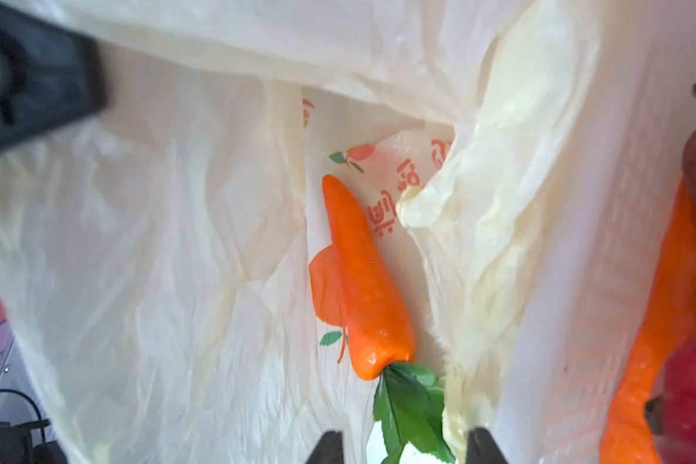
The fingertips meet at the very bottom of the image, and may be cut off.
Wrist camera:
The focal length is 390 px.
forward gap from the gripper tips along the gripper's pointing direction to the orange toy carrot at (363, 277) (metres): 0.150
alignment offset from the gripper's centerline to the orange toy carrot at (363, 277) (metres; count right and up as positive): (-0.024, -0.054)
